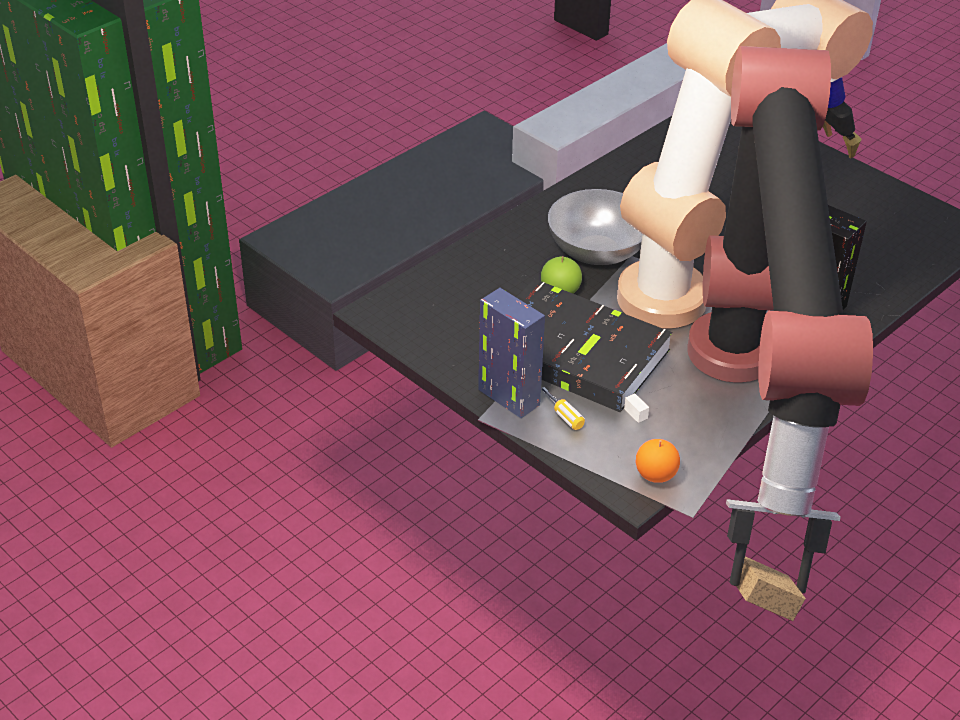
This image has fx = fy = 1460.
**Question:** how much further back is the block located at column 636, row 408 compared to point column 765, row 583
a: 25 cm b: 16 cm c: 11 cm d: 39 cm
**Answer:** d

**Question:** What's the straight distance from the bowl located at column 593, row 227 over to the block located at column 636, row 408?
a: 45 cm b: 30 cm
**Answer:** a

**Question:** How far from the camera would you say the bowl located at column 593, row 227 is?
a: 387 cm b: 619 cm c: 152 cm d: 242 cm
**Answer:** d

**Question:** Estimate how far from the lens the screwdriver located at column 566, row 411 is.
a: 571 cm b: 125 cm c: 344 cm d: 207 cm
**Answer:** d

**Question:** Given point column 722, row 193 and the book located at column 594, row 346, return the one closer to the camera.
a: the book located at column 594, row 346 b: point column 722, row 193
**Answer:** a

